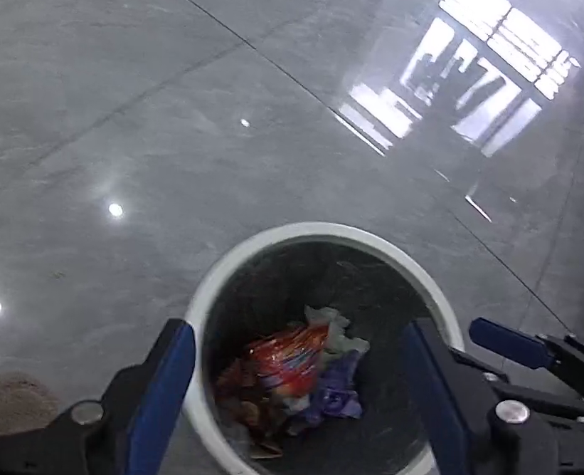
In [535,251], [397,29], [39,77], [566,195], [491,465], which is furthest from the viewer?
[397,29]

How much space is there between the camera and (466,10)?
1.313 metres

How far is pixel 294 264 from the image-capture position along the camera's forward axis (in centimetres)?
41.8

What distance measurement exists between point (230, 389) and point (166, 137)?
448mm

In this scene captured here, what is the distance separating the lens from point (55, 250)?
1.885 feet

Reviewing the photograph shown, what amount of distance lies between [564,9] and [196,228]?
2.343 meters

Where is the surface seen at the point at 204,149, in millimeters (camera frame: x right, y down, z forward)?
(-150, -150, 727)

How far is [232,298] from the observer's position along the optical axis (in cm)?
38.4

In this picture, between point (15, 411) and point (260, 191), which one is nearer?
point (15, 411)

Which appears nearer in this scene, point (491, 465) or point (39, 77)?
point (491, 465)

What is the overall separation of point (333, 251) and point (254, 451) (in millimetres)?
238

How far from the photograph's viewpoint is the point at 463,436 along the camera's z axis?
7.6cm

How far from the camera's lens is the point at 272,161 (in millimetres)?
757

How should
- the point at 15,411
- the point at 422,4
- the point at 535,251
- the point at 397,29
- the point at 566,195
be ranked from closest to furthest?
the point at 15,411
the point at 535,251
the point at 566,195
the point at 397,29
the point at 422,4

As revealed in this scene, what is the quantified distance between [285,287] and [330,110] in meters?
0.520

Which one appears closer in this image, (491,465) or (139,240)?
(491,465)

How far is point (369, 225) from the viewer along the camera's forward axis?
757mm

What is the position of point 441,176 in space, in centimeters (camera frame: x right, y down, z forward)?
(31.2, -12.6, 87.0)

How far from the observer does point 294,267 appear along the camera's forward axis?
423 mm

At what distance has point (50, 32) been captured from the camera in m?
0.752

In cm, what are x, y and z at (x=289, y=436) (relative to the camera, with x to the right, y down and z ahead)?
(-0.3, 23.4, 47.9)

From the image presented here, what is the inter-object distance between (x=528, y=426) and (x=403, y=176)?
79.8cm

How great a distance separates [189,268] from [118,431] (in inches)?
22.09
